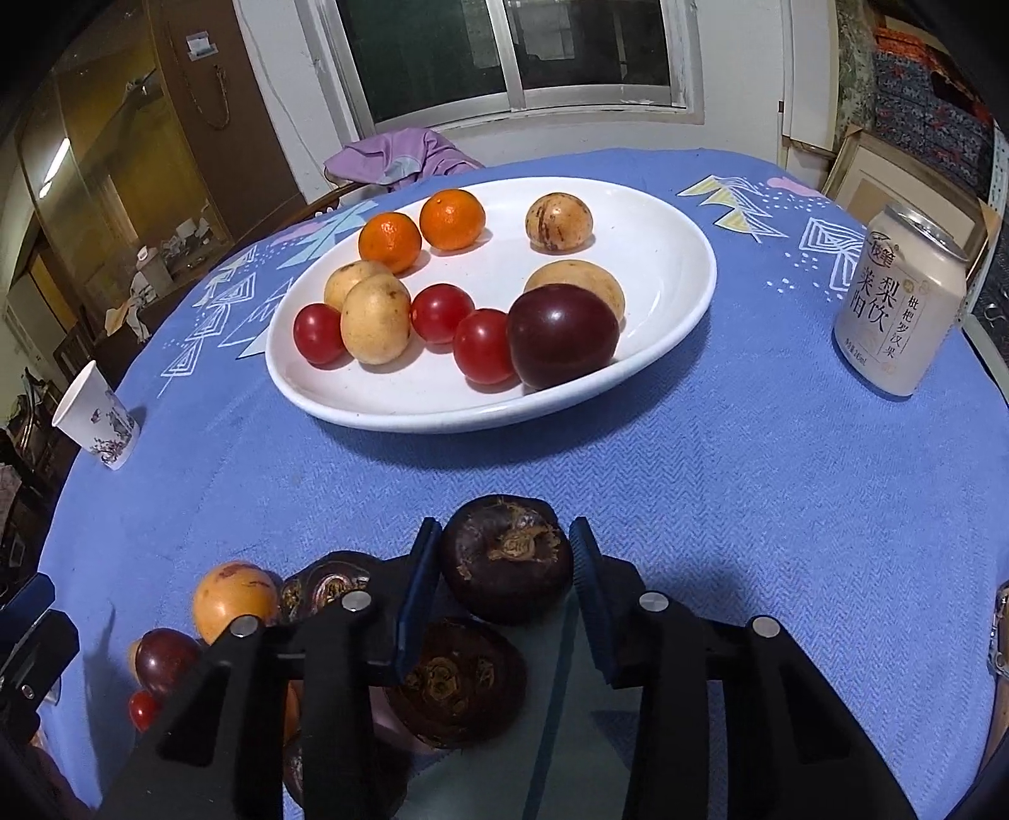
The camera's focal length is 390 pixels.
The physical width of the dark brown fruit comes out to 1.5 in.
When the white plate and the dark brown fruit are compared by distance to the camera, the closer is the dark brown fruit.
